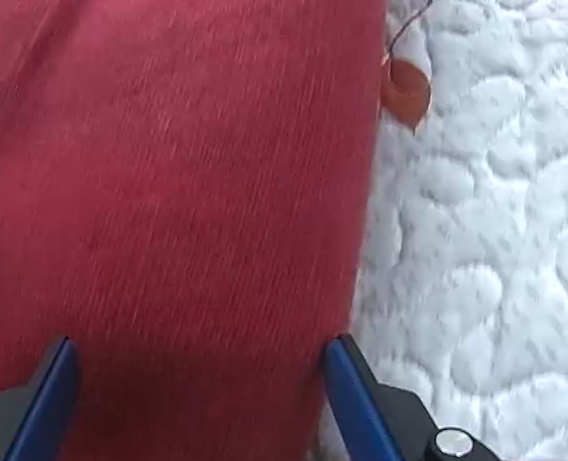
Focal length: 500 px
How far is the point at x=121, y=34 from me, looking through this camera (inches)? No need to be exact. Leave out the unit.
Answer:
6
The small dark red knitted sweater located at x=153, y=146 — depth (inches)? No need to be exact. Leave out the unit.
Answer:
5
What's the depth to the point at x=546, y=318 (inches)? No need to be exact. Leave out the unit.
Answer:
5
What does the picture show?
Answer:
A dark red knitted item lies on a white quilted cover, with a small reddish-brown tag-like piece on a thin string beside it and two blue-and-black gripper fingers at the bottom.
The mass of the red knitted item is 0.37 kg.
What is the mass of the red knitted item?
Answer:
0.37 kg
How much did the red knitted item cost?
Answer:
I can't tell its price from the photo.
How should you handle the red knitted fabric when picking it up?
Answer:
Pinch a fold of it gently and lift slowly so the knit doesn't snag or stretch.
